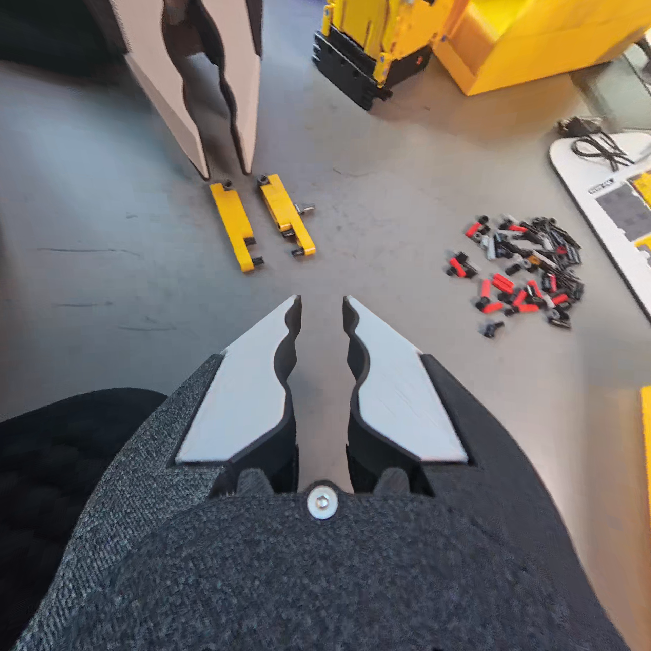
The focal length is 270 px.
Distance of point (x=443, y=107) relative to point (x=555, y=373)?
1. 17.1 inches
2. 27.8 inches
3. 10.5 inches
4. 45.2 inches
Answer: 3
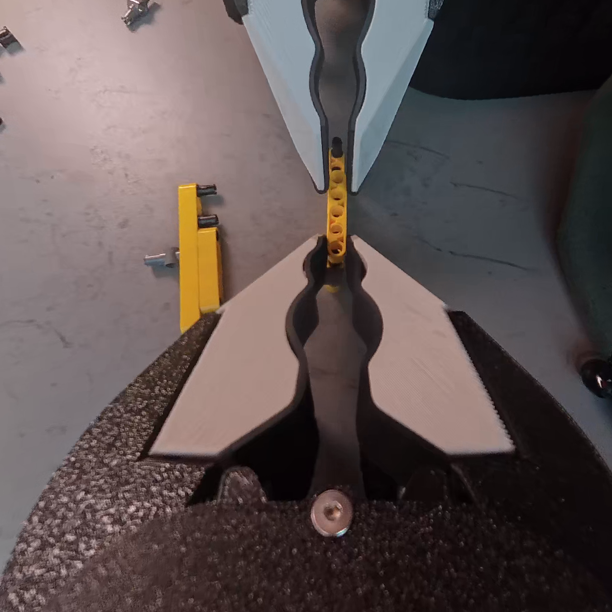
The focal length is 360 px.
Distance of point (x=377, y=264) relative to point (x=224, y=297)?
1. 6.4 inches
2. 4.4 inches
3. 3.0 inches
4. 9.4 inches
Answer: 3
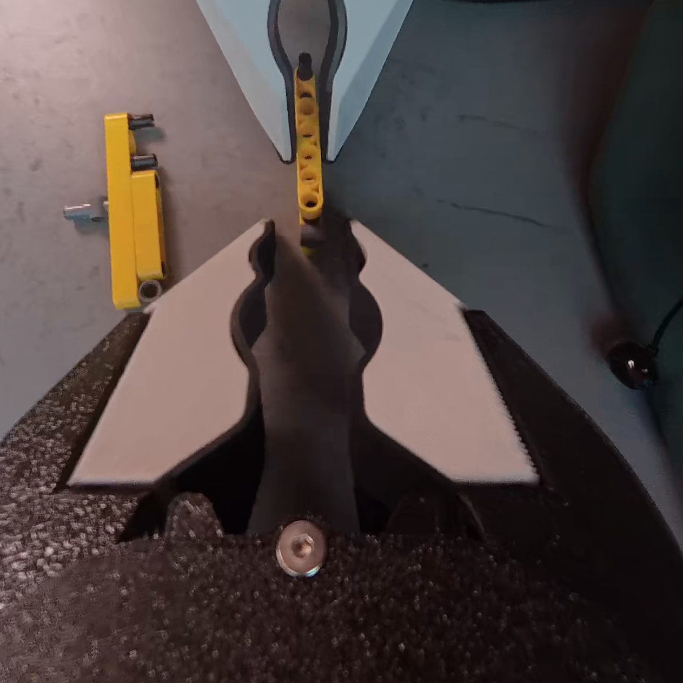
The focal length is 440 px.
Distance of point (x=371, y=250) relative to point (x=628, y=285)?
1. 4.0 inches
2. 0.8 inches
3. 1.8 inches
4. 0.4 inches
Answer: 1
